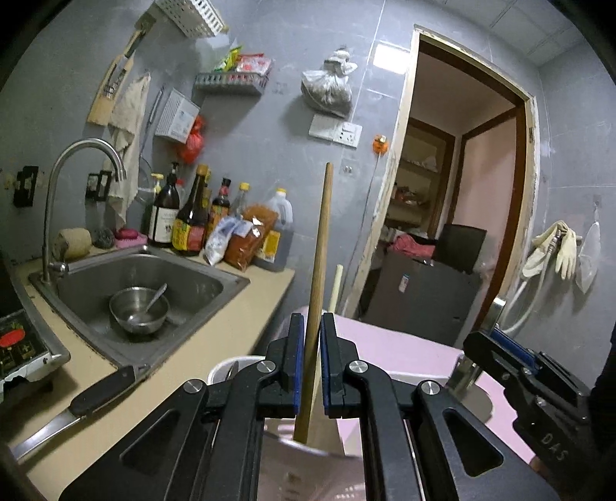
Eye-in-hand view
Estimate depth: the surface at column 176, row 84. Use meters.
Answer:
I'd say 0.53 meters.
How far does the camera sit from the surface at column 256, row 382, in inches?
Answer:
Around 3 inches.
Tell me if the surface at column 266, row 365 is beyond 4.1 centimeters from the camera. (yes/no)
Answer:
Yes.
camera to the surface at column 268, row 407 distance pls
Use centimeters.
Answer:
I'd estimate 7 centimeters.
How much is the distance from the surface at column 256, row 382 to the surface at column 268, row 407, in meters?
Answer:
Somewhere around 0.01 meters.
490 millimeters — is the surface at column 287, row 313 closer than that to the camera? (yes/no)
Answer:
No.
